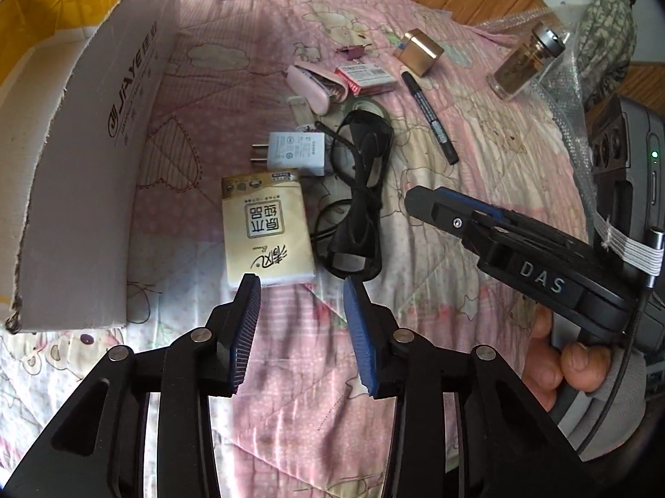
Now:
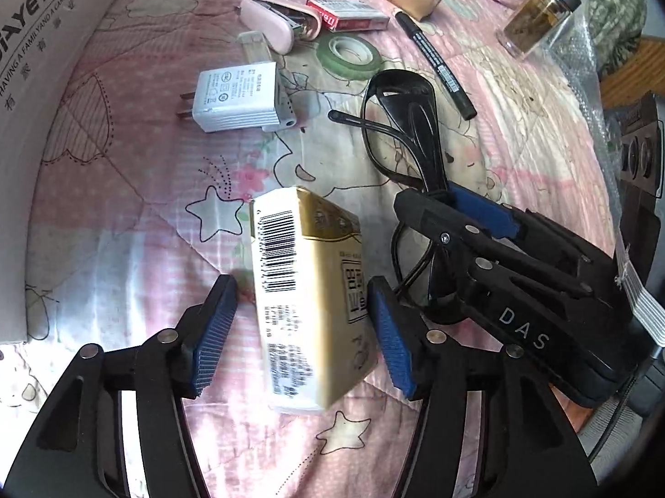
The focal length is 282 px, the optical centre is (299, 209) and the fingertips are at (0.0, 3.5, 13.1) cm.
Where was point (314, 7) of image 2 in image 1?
[342, 75]
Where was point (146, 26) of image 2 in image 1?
[210, 78]
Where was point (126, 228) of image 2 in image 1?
[220, 241]
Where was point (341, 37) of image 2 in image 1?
[361, 101]
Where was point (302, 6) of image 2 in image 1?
[334, 76]
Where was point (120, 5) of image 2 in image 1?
[181, 51]
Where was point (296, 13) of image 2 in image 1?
[329, 82]
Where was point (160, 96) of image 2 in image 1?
[234, 144]
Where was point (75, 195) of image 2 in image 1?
[173, 215]
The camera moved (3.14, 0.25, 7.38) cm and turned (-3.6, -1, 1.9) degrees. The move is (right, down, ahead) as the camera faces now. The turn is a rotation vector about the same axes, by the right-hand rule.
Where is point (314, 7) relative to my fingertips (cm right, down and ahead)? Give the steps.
In image 1: (342, 75)
Lens distortion: too large to triangulate
Estimated depth ≈ 17.6 cm
Right of the camera ≈ 1.2 cm
Down from the camera ≈ -15.6 cm
Offset = (right, down, depth) − fingertips = (1.2, -15.6, 17.6) − (0.0, 3.5, 13.1) = (1.2, -19.1, 4.5) cm
Would closing now pinch that exact spot? no
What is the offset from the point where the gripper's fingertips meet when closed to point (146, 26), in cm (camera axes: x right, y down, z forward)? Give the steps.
In image 1: (210, 78)
Lens distortion: too large to triangulate
Estimated depth ≈ 15.6 cm
Right of the camera ≈ -11.6 cm
Down from the camera ≈ -13.9 cm
Offset = (right, down, depth) − fingertips = (-11.6, -13.9, 15.6) − (0.0, 3.5, 13.1) = (-11.6, -17.4, 2.5) cm
Would closing now pinch that exact spot? no
